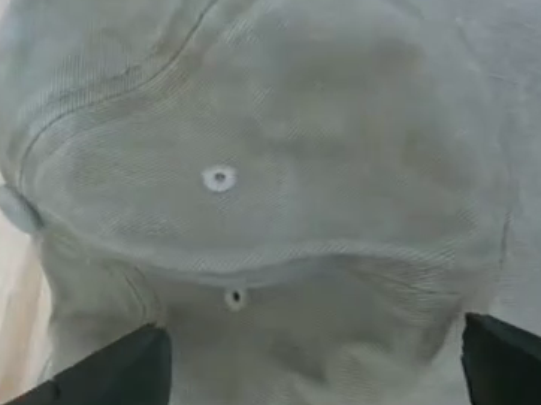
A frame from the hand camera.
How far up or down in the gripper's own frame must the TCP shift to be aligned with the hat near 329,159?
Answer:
up 36 mm
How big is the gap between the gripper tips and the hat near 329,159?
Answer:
~39 mm
